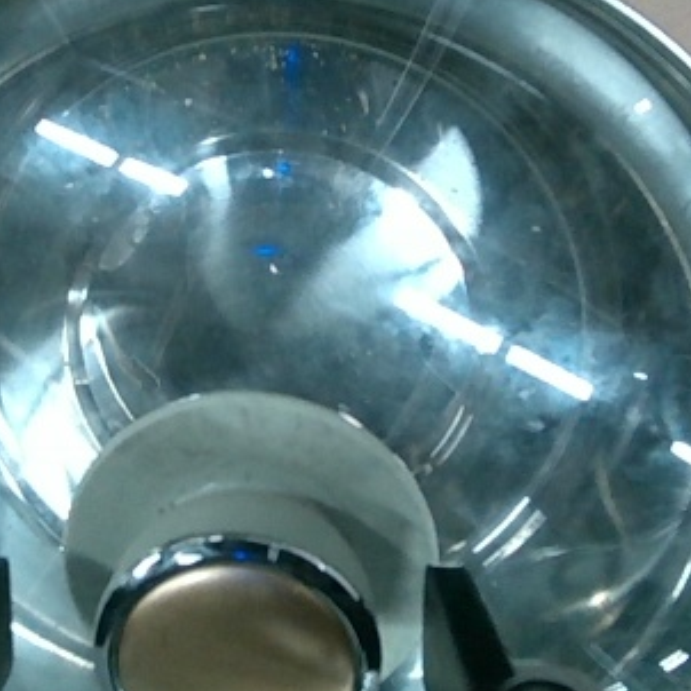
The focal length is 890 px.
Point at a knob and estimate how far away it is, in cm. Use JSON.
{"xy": [239, 644], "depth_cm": 13.0}
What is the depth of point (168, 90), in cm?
17.5
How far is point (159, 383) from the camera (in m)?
0.190
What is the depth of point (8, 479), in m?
0.192
